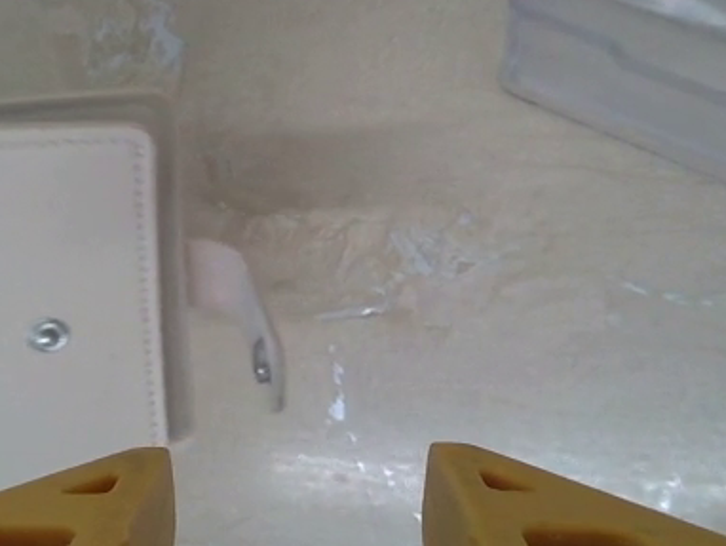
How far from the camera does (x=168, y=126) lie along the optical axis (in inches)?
6.18

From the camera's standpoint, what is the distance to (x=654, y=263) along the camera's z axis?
207 mm

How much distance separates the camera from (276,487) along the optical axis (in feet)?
0.85

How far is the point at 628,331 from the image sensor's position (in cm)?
21.3

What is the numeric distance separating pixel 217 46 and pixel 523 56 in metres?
0.10

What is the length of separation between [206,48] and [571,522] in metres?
0.20

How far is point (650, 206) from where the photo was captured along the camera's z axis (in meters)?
0.20

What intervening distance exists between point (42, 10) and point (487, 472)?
240mm

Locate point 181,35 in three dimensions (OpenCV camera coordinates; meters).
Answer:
(-0.060, -0.078, 0.237)

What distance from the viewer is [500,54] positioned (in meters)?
0.21

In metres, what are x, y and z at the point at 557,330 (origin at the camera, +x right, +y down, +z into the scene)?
(0.054, 0.016, 0.218)

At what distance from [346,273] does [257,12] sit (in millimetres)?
86

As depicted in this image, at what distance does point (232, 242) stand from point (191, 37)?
0.07 m

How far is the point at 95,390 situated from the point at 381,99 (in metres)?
0.12

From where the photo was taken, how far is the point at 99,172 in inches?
5.78

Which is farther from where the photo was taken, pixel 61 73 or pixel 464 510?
pixel 61 73

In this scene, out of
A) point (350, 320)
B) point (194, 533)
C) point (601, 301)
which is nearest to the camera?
point (601, 301)

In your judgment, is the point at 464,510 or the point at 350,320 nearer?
the point at 464,510

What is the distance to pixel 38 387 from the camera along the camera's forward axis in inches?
6.55

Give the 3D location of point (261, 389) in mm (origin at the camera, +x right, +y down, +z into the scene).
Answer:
(-34, 39, 253)

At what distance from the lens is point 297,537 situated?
0.26m

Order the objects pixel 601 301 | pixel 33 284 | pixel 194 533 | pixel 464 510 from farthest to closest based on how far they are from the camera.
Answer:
pixel 194 533
pixel 601 301
pixel 33 284
pixel 464 510

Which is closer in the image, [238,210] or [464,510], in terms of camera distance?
[464,510]
